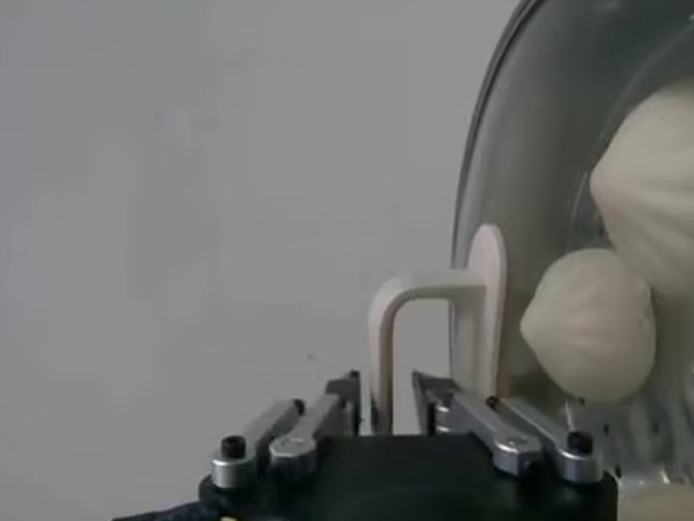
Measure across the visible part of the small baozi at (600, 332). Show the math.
Actual size ≈ 6.5 cm
Edge pixels: (544, 276), (645, 378)
Size in pixels = sqrt((645 - 544)^2 + (378 - 276)^2) = 144 px
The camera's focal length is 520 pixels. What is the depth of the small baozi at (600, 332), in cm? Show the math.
Depth = focal length * actual size / size in pixels = 520 * 6.5 / 144 = 23.5 cm
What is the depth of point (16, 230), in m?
0.476
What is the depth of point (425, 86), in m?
0.474
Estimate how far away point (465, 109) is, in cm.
47.6
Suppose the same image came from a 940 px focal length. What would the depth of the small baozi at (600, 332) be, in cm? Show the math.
Depth = focal length * actual size / size in pixels = 940 * 6.5 / 144 = 42.4 cm
